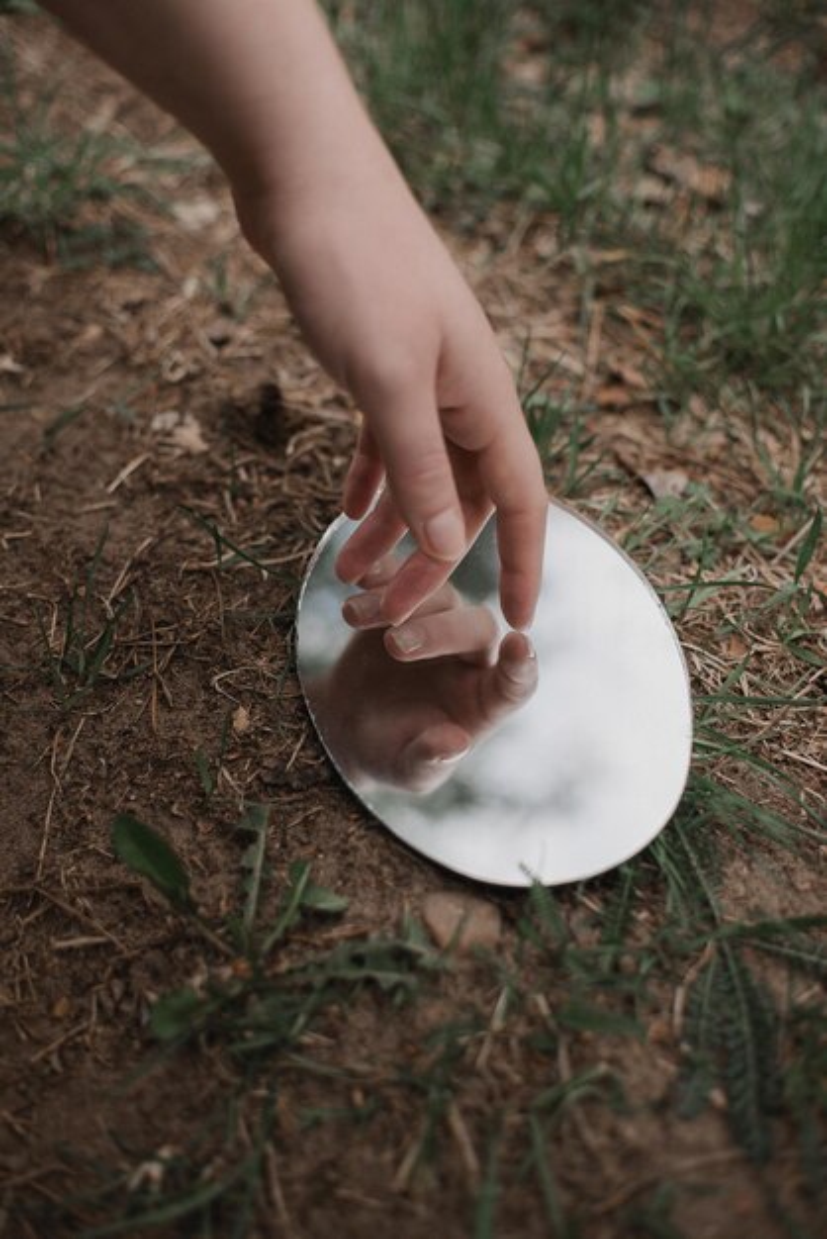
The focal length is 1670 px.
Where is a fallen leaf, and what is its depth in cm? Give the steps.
Pixel: (691, 173)
Edge pixels: (651, 155), (727, 190)
Apparent span = sqrt((727 - 651)^2 + (190 - 155)^2) = 84 px
Real span: about 5.0 cm
Distance = focal length * real span / apparent span = 1670 * 5.0 / 84 = 99.4 cm
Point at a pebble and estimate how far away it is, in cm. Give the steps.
Pixel: (461, 921)
Edge pixels: (422, 909), (499, 933)
Apparent span = sqrt((499 - 422)^2 + (933 - 909)^2) = 81 px
Real span: about 3.2 cm
Distance = focal length * real span / apparent span = 1670 * 3.2 / 81 = 66.0 cm
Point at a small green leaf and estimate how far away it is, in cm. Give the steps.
Pixel: (151, 859)
Edge pixels: (115, 818), (190, 907)
Apparent span = sqrt((190 - 115)^2 + (907 - 818)^2) = 116 px
Real span: about 4.5 cm
Distance = focal length * real span / apparent span = 1670 * 4.5 / 116 = 64.8 cm
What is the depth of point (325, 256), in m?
0.563
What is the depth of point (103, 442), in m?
0.829
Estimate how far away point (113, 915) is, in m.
0.659
